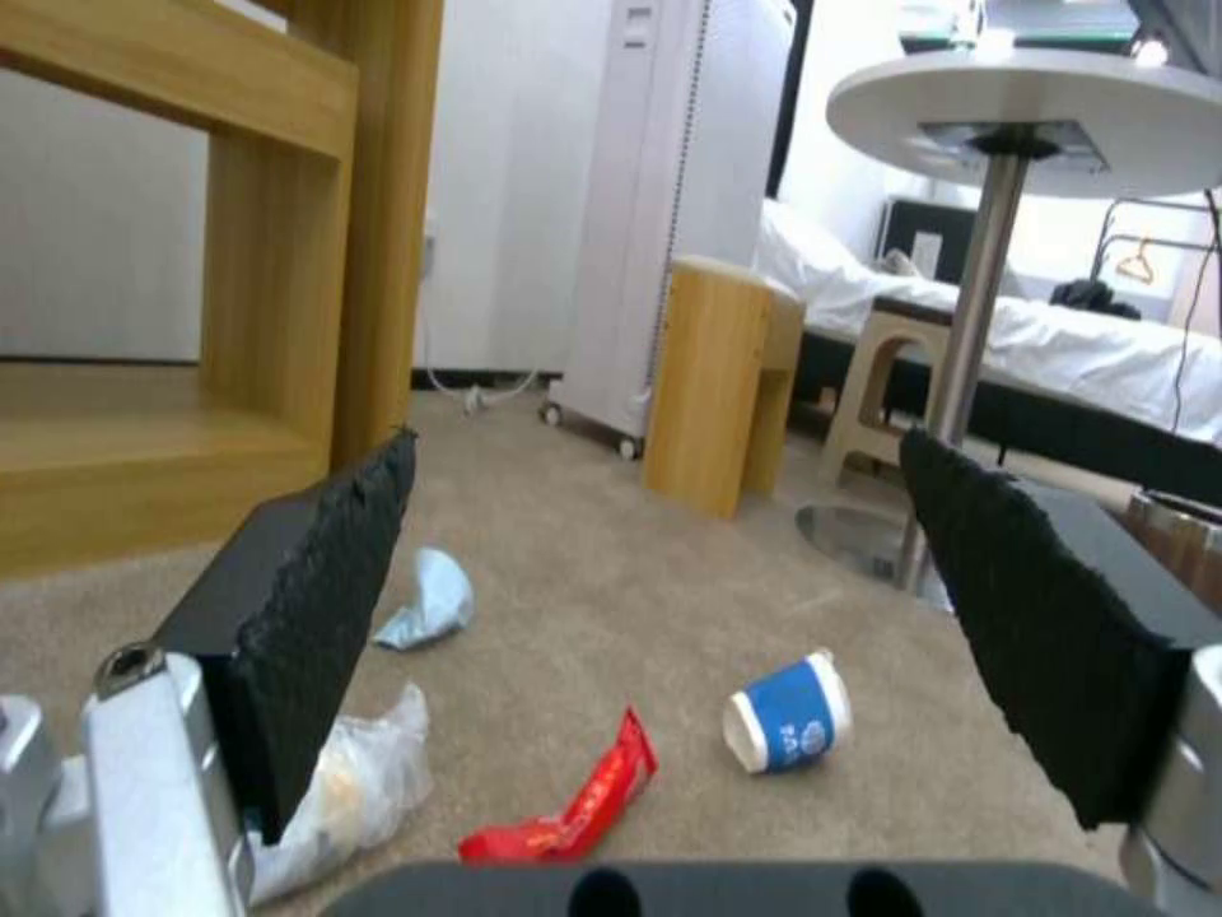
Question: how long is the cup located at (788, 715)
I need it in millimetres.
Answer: close to 135 mm

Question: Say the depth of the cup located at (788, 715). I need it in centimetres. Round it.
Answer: 65 cm.

